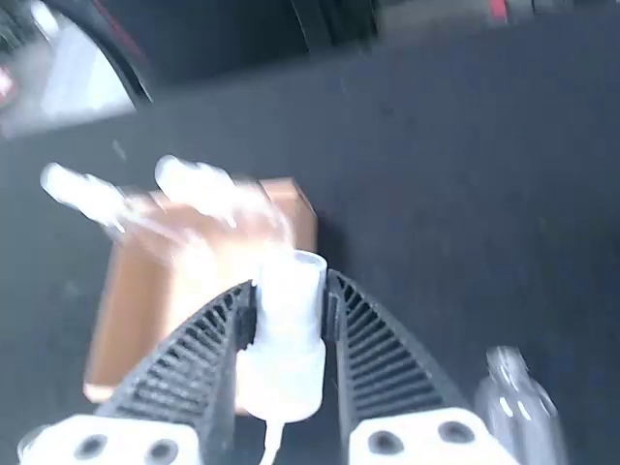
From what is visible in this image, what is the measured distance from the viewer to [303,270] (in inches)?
4.89

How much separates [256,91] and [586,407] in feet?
1.235

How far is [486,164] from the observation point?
1.090 ft

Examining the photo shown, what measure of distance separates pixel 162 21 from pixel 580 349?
0.570 meters

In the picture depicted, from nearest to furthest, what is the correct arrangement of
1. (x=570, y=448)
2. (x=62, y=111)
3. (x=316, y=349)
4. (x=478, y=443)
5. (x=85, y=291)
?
(x=478, y=443) → (x=316, y=349) → (x=570, y=448) → (x=85, y=291) → (x=62, y=111)

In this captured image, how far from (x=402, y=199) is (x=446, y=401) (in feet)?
0.886

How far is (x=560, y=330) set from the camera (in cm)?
27.5

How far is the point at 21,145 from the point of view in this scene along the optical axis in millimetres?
557

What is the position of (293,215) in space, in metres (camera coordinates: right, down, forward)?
(-0.008, -0.009, 0.320)

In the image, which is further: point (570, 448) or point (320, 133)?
point (320, 133)

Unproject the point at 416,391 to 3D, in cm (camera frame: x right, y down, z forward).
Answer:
(2.3, 3.3, 8.9)

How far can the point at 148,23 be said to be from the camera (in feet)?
1.854

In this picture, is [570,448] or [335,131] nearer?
[570,448]

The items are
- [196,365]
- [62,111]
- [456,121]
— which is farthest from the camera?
[62,111]

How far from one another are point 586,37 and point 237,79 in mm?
316

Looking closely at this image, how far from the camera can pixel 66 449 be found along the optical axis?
0.072 m

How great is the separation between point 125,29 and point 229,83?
21.8 centimetres

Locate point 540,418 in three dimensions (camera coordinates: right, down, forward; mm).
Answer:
(128, 104, 238)

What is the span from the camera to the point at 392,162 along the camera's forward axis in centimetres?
36.1

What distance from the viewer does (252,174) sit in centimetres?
40.8

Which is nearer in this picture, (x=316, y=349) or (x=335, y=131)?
(x=316, y=349)

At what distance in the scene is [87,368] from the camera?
1.274 ft

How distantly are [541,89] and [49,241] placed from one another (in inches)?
19.15
